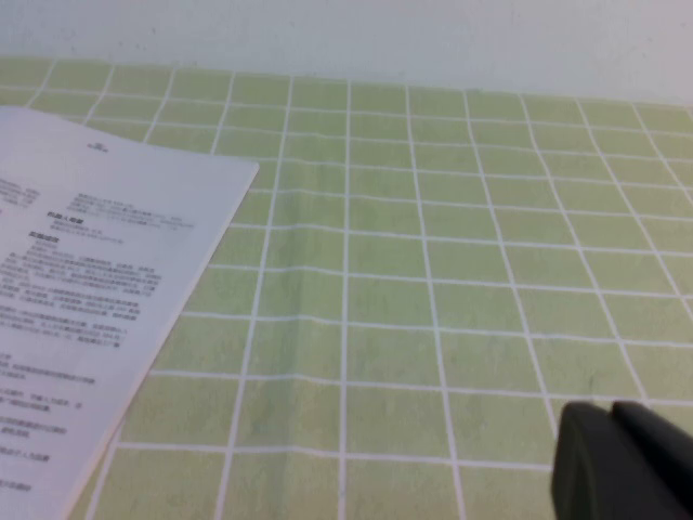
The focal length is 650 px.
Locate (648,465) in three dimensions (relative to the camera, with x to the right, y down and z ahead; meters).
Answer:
(0.043, 0.027, 0.091)

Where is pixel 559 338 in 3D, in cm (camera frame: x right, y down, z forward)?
(11.6, 3.6, 34.1)

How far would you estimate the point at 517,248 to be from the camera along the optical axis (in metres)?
0.399

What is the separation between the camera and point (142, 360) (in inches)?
12.11

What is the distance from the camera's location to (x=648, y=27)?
1.723ft

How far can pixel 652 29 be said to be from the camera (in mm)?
527

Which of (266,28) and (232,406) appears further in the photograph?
(266,28)

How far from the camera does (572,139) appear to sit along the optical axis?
51.0 centimetres

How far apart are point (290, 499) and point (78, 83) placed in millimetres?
393

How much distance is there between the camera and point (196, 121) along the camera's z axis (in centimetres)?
48.7

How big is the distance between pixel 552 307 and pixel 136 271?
8.97 inches

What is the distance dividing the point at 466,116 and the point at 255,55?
0.600ft

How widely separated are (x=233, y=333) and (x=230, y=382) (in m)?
0.032

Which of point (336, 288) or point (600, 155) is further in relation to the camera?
point (600, 155)

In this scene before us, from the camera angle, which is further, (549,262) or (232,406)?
(549,262)

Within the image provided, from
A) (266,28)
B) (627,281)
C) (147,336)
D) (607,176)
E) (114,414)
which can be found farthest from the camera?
(266,28)

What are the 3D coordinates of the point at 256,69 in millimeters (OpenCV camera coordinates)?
(-69, -169, 556)

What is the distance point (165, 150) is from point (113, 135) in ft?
0.133

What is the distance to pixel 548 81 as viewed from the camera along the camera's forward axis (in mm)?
558

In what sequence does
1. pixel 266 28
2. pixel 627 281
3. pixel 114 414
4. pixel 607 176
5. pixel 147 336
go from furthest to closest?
pixel 266 28 → pixel 607 176 → pixel 627 281 → pixel 147 336 → pixel 114 414

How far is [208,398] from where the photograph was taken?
29.4 cm

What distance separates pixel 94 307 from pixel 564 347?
9.46 inches

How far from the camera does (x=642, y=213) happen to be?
438mm
